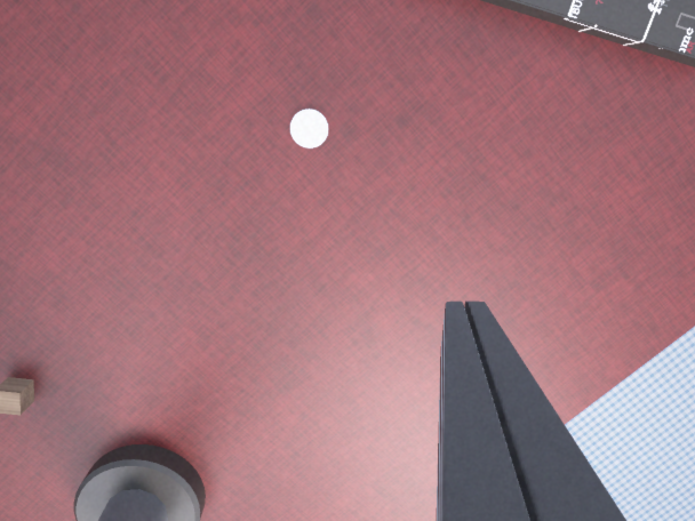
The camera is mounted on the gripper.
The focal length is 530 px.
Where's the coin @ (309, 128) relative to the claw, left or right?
Left!
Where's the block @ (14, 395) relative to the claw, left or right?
Left!
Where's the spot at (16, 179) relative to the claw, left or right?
Left!
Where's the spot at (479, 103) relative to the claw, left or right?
Right!
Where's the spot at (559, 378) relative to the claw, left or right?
Right!
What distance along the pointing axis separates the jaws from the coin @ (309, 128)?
252 mm in the pointing direction.
